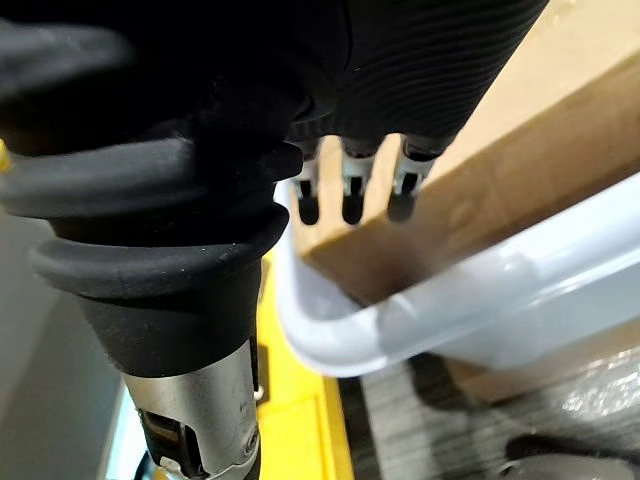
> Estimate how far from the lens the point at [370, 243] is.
183 mm.
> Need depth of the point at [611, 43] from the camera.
119 mm.
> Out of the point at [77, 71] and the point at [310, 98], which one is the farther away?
The point at [310, 98].
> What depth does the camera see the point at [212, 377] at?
68 mm.
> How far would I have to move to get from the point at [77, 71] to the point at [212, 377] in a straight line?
60 mm.
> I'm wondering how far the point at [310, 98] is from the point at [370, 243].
129 mm.
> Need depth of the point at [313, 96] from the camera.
61 mm.
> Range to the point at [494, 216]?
178 mm.
